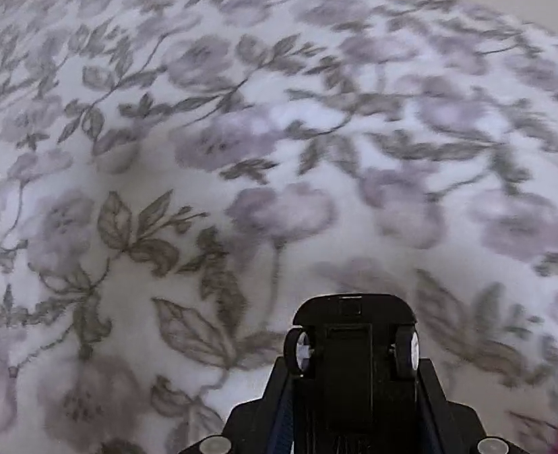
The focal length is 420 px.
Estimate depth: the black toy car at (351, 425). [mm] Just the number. 91
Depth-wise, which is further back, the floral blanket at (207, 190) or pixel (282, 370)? floral blanket at (207, 190)
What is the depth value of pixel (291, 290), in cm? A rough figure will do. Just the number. 23
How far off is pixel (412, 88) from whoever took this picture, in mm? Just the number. 303
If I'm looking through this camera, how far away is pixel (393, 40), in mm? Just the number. 338
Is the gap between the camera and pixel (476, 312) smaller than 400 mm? yep
